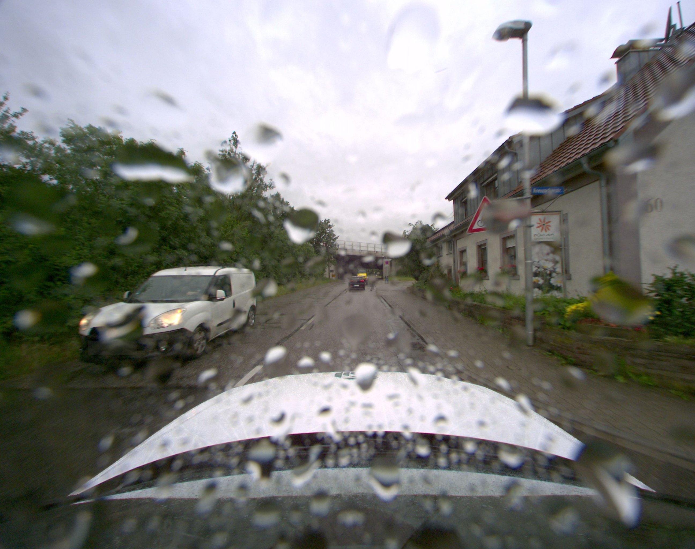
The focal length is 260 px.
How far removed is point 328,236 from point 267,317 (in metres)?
54.0

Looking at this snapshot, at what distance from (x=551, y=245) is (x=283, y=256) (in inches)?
1007

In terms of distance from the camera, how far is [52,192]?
7.19 metres

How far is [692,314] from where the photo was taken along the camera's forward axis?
4.59 meters

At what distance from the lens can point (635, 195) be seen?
5.82 meters

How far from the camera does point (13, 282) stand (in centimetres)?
464

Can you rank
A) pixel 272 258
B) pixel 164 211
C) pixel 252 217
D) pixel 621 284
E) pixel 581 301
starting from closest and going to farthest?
1. pixel 581 301
2. pixel 621 284
3. pixel 164 211
4. pixel 252 217
5. pixel 272 258

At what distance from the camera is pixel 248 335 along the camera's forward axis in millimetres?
6497

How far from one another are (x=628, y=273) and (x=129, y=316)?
9.89 m

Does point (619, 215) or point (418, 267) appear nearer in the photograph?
point (619, 215)

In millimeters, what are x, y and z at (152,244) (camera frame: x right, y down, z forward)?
(-6730, -935, 8772)

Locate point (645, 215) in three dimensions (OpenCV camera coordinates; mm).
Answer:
(6570, -1276, 5825)

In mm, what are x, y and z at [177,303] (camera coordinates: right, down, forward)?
(-3230, 550, 4798)

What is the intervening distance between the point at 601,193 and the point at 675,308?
2714 millimetres

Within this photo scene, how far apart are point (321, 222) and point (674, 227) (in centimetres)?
5926

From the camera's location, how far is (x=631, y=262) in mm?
5754

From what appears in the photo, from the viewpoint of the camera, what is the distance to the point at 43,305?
207 inches

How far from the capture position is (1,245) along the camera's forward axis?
14.5 feet

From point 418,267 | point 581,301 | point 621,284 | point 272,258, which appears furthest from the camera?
point 272,258

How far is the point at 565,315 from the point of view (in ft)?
17.7

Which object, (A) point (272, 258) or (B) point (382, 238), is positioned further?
(B) point (382, 238)

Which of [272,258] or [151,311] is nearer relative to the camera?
[151,311]

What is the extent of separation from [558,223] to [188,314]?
896 cm
